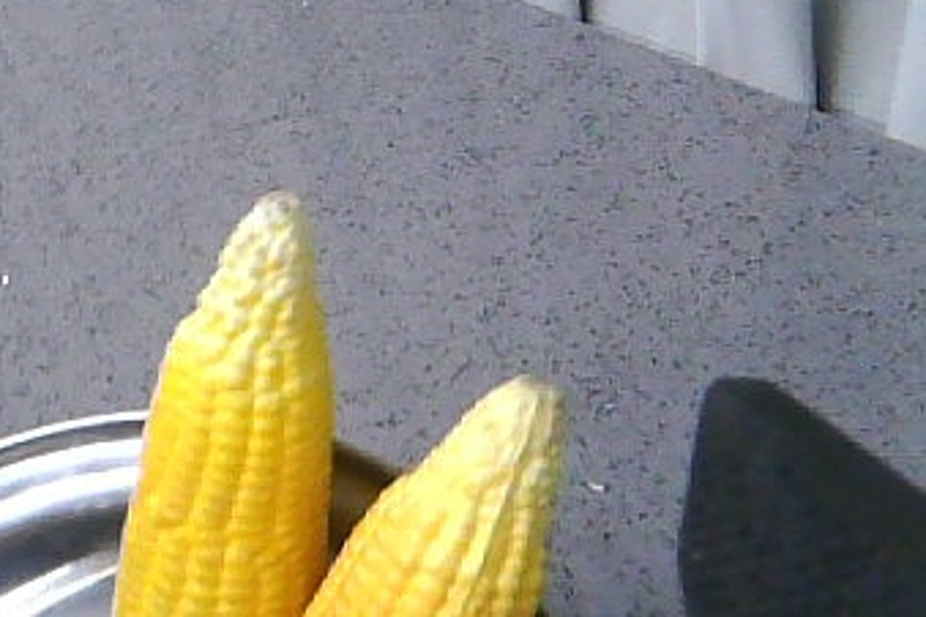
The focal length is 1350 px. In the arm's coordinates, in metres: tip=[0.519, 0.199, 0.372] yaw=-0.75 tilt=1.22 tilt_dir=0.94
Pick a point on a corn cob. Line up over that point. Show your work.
Corn cob: pixel (228, 514)
Spot straight below the gripper: below the image
Offset right in the image ≈ -0.051 m
Offset up in the image ≈ 0.087 m
Image right, in the arm's axes = (cos(yaw), sin(yaw)) = (cos(-0.75), sin(-0.75)) = (0.732, -0.682)
Image up, in the arm's axes = (-sin(yaw), cos(yaw)) = (0.682, 0.732)
Move = offset right · image right + offset up · image up = -0.051 · (0.732, -0.682) + 0.087 · (0.682, 0.732) = (0.022, 0.098) m
New position = tip + move = (0.519, 0.199) + (0.022, 0.098) = (0.541, 0.297) m
Distance to move = √(0.022² + 0.098²) = 0.100 m
Already lined up (within 0.02 m)? 0.100 ≥ 0.02, so no
